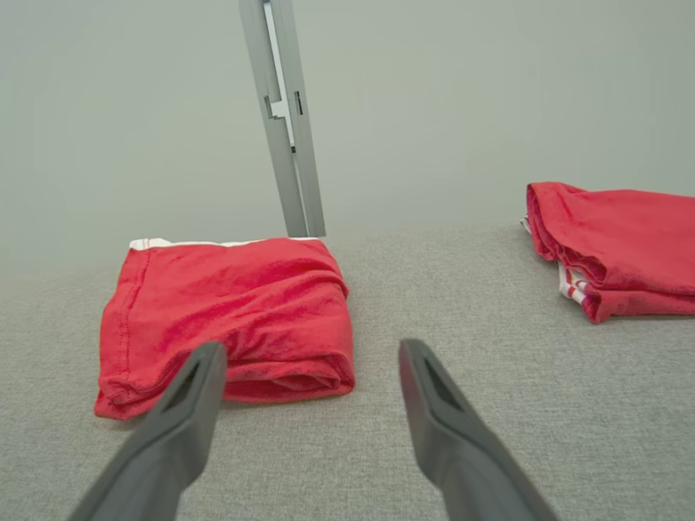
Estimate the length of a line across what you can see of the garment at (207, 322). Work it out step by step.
Actual size ≈ 16.3 cm
Opposite edges: (100, 332), (347, 310)
Apparent size = √((347 - 100)² + (332 - 310)²) = 248 px
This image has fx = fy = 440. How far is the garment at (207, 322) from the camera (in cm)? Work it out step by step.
Distance from the camera = focal length × actual size / apparent size = 440 × 16.3 / 248 = 28.9 cm
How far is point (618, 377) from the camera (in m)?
0.24
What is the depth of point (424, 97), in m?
0.69
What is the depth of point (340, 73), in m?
0.69
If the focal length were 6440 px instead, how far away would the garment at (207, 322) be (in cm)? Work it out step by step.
Distance from the camera = focal length × actual size / apparent size = 6440 × 16.3 / 248 = 423.3 cm
